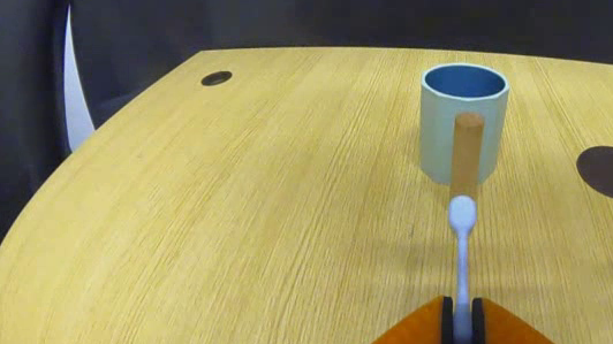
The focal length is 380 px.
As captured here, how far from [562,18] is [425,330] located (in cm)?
59.4

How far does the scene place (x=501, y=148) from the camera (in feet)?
1.171

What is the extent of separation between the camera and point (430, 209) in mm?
316

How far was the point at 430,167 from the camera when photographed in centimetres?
33.9

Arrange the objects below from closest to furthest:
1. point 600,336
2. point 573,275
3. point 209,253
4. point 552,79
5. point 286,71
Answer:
point 600,336, point 573,275, point 209,253, point 552,79, point 286,71

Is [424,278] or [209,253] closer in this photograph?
[424,278]

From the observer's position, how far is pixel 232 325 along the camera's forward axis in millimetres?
268

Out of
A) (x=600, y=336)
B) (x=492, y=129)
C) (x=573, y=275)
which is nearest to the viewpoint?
(x=600, y=336)

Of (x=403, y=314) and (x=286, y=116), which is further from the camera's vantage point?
(x=286, y=116)

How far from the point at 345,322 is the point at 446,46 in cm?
53.0

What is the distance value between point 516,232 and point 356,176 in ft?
0.553

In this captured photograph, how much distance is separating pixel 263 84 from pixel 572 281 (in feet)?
1.711

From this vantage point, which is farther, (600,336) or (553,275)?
(553,275)

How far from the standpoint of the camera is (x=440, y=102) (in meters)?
0.282

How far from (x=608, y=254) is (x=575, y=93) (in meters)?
0.318

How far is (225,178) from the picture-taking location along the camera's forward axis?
410 mm

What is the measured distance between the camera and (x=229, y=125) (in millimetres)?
498

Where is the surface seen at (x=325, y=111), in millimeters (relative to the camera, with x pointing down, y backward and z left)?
(-90, -484, -23)

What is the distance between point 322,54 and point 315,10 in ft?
0.300

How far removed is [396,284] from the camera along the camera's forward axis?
0.874 feet

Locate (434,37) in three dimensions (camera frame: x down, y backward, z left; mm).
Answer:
(-263, -561, -205)

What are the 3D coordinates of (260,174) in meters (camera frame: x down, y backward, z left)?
(0.003, -0.404, 0.051)

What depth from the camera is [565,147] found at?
0.333 metres
